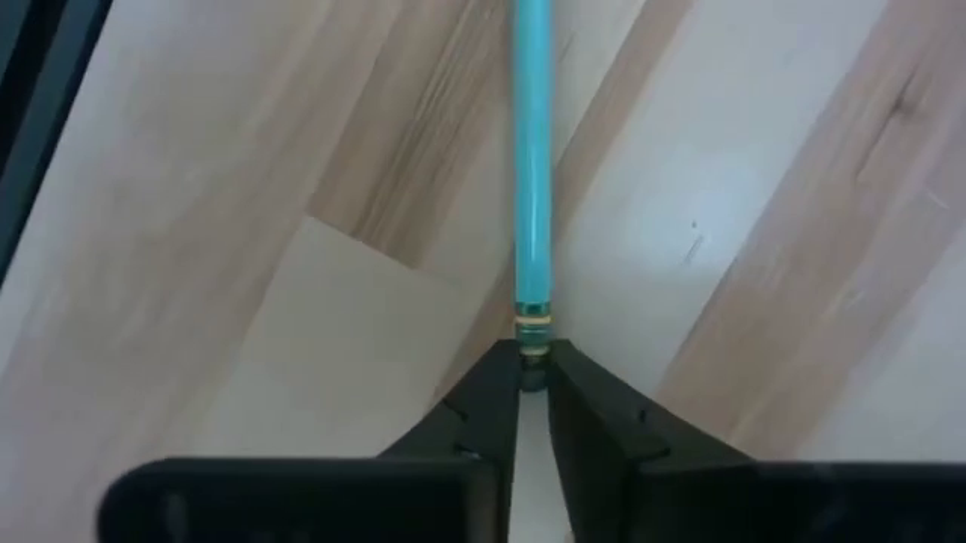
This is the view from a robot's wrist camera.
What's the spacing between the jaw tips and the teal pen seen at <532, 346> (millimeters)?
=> From the fingertips, the distance to the teal pen seen at <532, 346> comes to 17 millimeters.
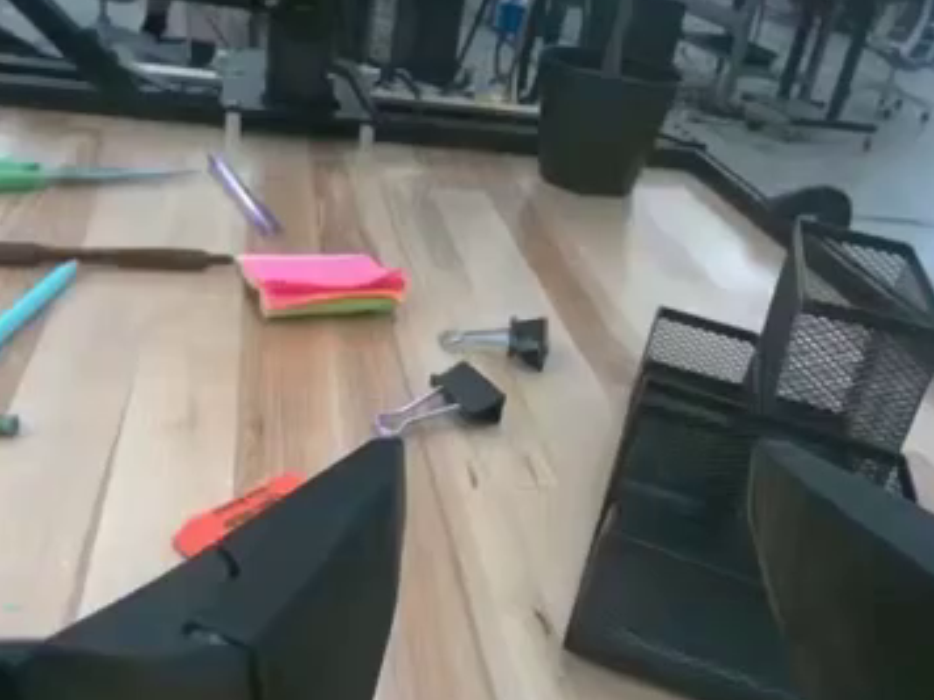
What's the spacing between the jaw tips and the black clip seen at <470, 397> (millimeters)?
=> From the fingertips, the distance to the black clip seen at <470, 397> comes to 274 millimeters.
